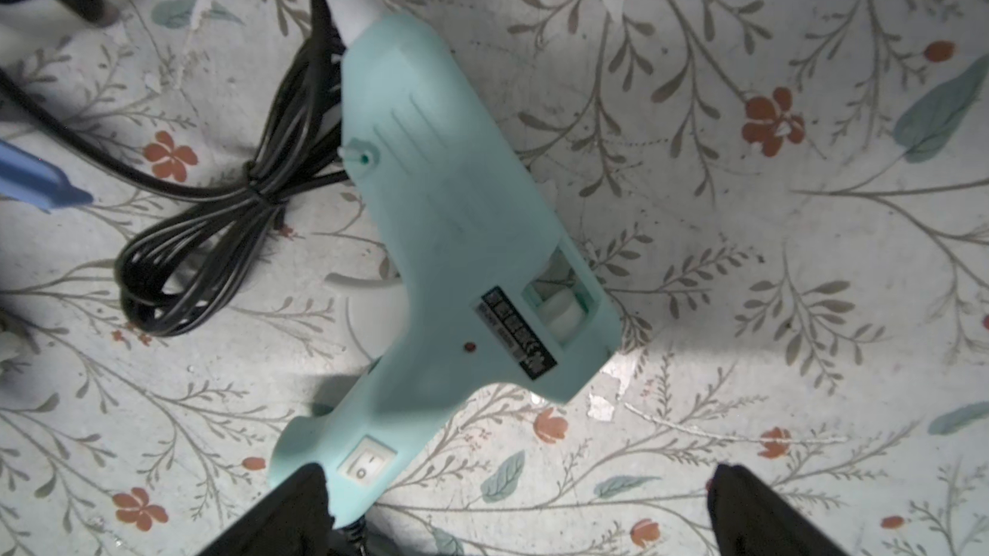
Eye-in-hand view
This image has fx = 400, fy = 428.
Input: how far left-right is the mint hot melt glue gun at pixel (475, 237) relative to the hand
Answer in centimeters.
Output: 1.3 centimeters to the left
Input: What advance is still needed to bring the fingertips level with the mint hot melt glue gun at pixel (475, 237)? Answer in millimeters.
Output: 25 millimeters
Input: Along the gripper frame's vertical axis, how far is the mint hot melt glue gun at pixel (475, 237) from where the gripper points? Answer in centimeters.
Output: 4.9 centimeters up
